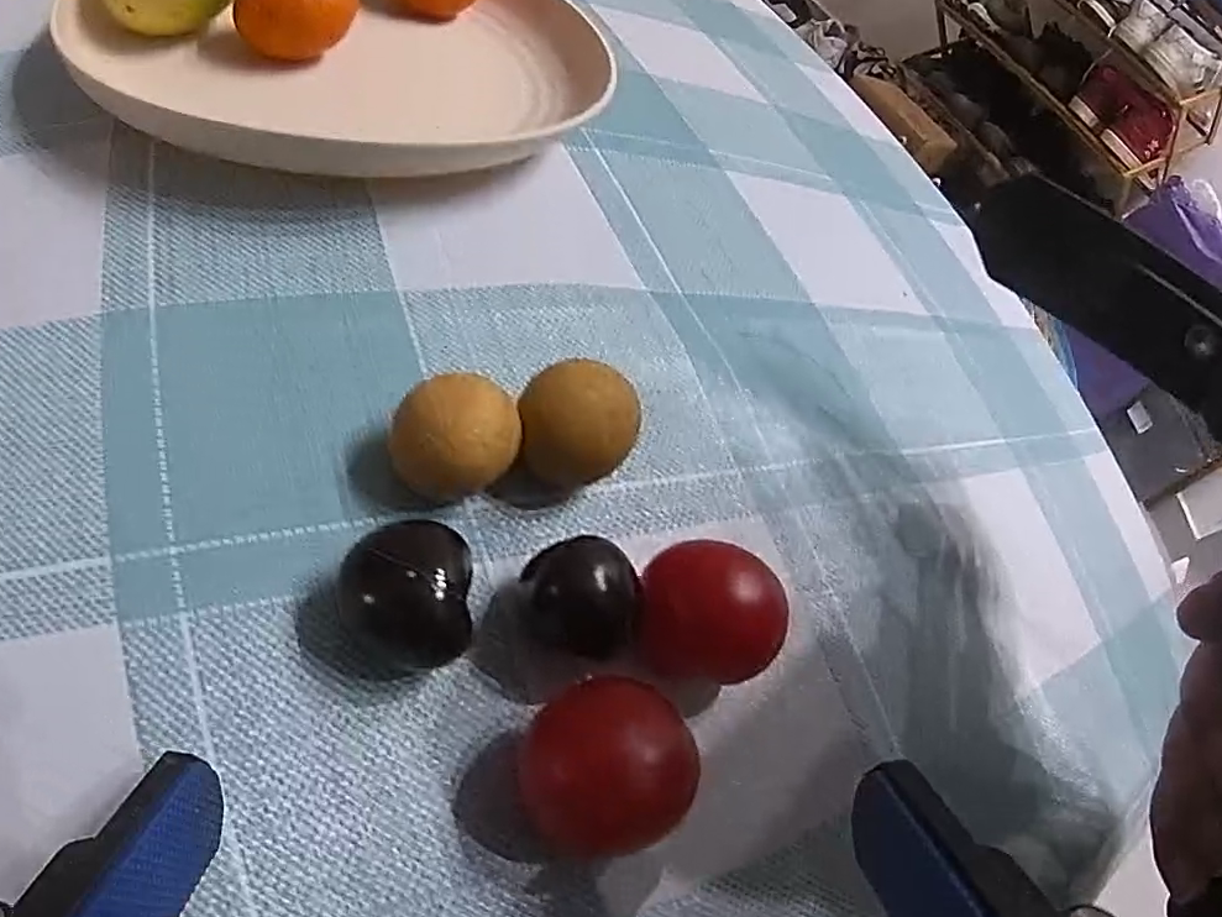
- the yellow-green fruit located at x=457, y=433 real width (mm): 27
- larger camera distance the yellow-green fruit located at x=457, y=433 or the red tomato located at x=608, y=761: yellow-green fruit
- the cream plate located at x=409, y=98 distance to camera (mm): 222
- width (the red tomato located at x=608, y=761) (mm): 31
